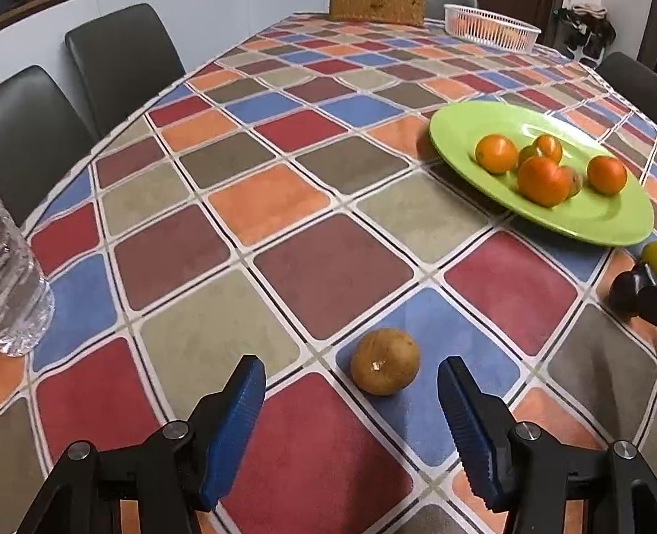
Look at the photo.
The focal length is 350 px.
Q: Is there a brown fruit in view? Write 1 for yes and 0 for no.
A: 1
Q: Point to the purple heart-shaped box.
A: I can't answer that: there isn't a purple heart-shaped box in the photo.
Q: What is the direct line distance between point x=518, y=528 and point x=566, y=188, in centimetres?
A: ~23.3 centimeters
